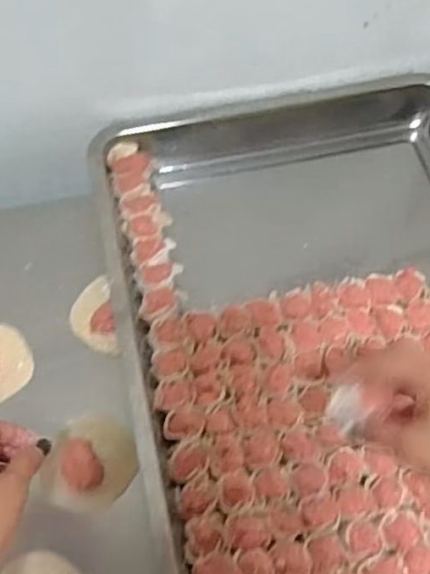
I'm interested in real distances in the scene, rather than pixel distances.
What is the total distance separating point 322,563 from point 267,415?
0.404ft

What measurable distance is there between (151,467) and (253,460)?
0.264 ft

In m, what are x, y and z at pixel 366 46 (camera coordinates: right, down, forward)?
(0.155, -0.243, 0.677)

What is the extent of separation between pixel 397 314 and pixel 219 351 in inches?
6.41

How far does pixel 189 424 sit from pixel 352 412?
0.540 feet

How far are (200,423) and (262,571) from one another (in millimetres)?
125

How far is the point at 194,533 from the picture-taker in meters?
0.492

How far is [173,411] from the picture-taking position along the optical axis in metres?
0.540

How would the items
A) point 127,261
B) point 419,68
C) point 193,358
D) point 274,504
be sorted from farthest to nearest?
point 419,68 → point 127,261 → point 193,358 → point 274,504

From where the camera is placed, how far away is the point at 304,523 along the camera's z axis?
19.44 inches

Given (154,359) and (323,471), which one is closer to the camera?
(323,471)

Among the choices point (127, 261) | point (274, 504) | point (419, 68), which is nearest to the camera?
point (274, 504)

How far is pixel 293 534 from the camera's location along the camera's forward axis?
0.495m

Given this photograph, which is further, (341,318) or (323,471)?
(341,318)

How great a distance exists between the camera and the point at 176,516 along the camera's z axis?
503 mm

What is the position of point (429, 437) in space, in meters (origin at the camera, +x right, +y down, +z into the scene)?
(0.123, 0.086, 0.368)

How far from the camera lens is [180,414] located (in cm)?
54.0

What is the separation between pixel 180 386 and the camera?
55.2 cm

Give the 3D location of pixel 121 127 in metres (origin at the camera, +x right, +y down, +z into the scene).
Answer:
(-0.090, -0.154, 0.661)

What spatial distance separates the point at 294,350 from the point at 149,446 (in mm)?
149

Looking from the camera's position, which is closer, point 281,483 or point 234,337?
point 281,483

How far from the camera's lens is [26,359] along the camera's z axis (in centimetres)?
60.4

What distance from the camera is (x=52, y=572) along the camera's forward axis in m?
0.510
